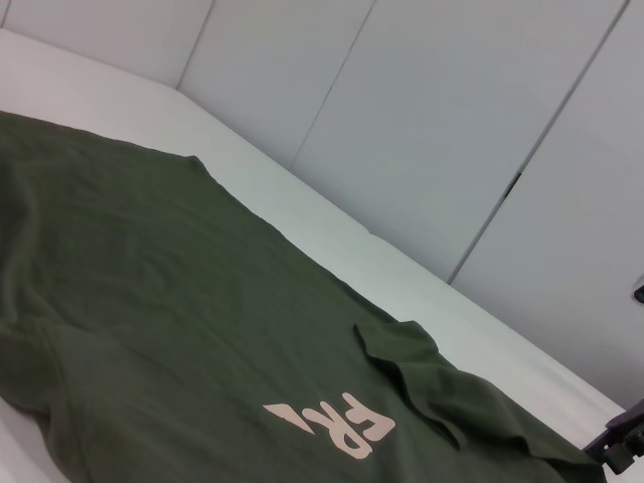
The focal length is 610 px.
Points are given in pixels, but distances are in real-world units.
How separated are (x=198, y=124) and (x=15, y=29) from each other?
1.064ft

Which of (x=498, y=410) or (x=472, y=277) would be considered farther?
(x=472, y=277)

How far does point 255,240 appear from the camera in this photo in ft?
2.243

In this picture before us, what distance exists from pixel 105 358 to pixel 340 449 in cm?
16.1

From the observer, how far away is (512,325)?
3.166ft

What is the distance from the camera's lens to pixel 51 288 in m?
0.401

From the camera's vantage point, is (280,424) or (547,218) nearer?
(280,424)

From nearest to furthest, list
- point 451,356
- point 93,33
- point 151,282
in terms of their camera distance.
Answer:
point 151,282 → point 451,356 → point 93,33

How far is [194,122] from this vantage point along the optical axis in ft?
3.656

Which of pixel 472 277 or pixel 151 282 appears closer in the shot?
pixel 151 282

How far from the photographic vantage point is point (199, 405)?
36.7cm

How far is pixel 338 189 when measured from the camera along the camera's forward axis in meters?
1.132

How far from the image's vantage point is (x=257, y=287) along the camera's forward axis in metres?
0.571

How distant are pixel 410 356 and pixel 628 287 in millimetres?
475

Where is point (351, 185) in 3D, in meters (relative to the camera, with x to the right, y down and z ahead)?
(0.066, -0.110, 1.116)

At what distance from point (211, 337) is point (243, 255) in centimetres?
18.9

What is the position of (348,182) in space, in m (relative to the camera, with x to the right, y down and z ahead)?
(0.060, -0.116, 1.120)

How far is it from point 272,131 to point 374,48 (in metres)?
0.256

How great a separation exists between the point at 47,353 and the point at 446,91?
2.815ft

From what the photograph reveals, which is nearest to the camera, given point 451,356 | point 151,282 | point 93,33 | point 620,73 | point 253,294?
point 151,282

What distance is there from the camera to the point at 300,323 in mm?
545

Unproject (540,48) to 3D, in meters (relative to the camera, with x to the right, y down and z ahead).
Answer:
(0.341, -0.299, 0.938)

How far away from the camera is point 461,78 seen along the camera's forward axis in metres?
1.005
